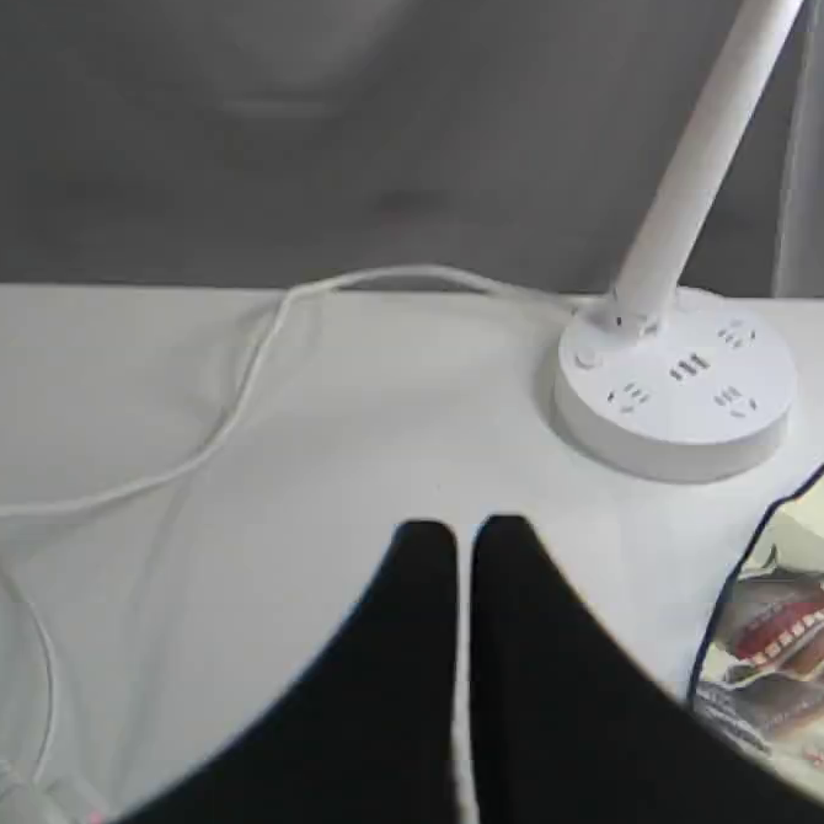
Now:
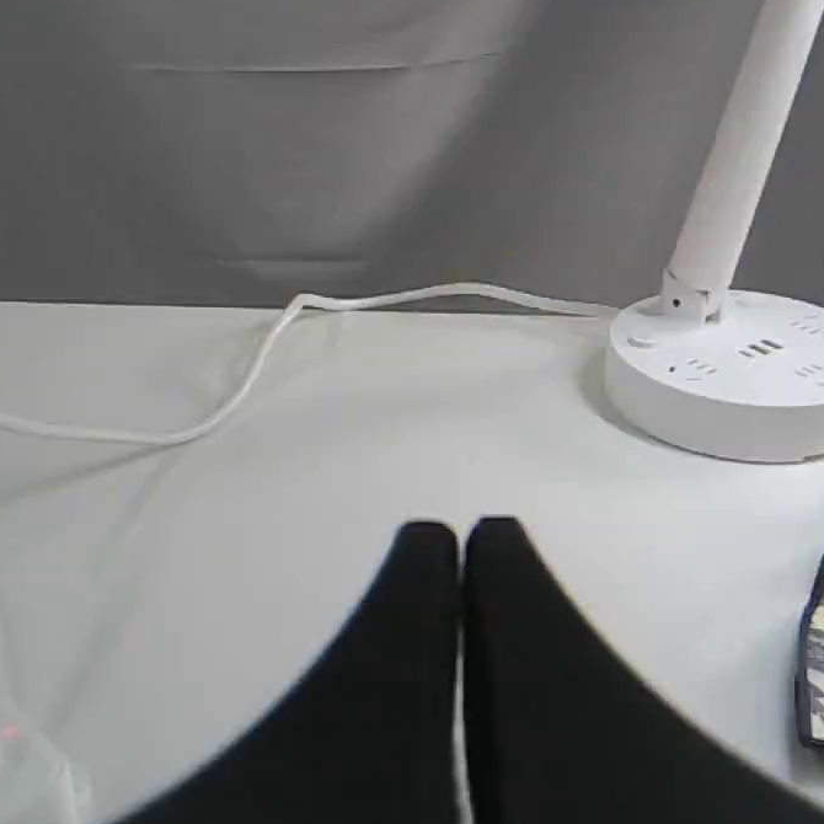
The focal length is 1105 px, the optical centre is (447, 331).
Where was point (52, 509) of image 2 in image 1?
[89, 548]
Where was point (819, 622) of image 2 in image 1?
[707, 669]
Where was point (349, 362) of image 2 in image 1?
[330, 361]
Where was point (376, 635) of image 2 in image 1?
on the gripper
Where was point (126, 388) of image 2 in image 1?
[135, 398]
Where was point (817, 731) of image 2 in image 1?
hidden
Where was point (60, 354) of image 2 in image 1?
[72, 356]
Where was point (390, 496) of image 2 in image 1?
[370, 527]
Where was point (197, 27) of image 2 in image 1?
out of view
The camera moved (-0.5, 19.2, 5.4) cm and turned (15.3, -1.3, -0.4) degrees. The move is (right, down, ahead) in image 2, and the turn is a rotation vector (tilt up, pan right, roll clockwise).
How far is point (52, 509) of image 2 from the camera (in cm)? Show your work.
Same point in image 1: (89, 548)
Lens distortion: small
Corrected for the turn = (89, 548) rotated by (-15.3, 1.3, 0.4) degrees = (81, 874)
Disparity in y = 874 - 509 = 365 px
Pixels from centre = 874 - 331 = 543 px
Depth = (focal length * move down - pixels from centre * move ahead) / disparity = (1105 * 19.2 - 543 * 5.4) / 365 = (21216 - 2932.2) / 365 = 18283.8 / 365 = 50.1 cm
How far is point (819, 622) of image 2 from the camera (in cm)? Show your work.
Same point in image 1: (707, 669)
Lens distortion: small
Corrected for the turn = (707, 669) rotated by (-15.3, 1.3, 0.4) degrees = (766, 1036)
Disparity in y = 1036 - 622 = 414 px
Pixels from centre = 1036 - 331 = 705 px
Depth = (focal length * move down - pixels from centre * move ahead) / disparity = (1105 * 19.2 - 705 * 5.4) / 414 = (21216 - 3807) / 414 = 17409 / 414 = 42.1 cm
